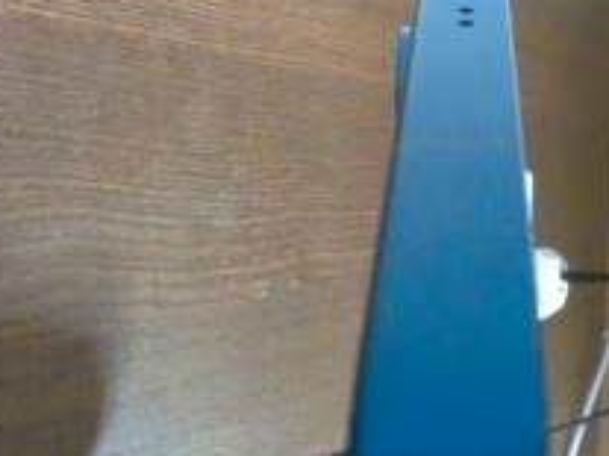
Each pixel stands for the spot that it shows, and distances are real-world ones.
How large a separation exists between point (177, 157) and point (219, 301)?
6.6cm

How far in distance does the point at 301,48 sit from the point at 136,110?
11.9 cm

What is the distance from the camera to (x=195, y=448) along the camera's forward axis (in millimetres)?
415

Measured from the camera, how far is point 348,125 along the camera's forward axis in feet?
1.688

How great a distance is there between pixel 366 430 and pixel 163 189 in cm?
33.7

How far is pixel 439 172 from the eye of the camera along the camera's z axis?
8.7 cm

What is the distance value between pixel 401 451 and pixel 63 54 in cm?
30.9

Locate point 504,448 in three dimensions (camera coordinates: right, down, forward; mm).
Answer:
(13, 15, 61)

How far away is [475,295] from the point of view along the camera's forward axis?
7.3 cm

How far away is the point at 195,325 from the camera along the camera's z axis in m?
0.413

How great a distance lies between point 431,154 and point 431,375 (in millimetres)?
29

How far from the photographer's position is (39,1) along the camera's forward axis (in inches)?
13.41

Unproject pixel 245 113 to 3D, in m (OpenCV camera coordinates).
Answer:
(-0.023, -0.050, 0.438)

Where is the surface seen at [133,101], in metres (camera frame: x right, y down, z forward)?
(-0.061, -0.046, 0.379)

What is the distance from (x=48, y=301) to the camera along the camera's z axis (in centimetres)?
34.6

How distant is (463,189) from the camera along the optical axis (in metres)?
0.085

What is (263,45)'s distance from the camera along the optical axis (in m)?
0.447
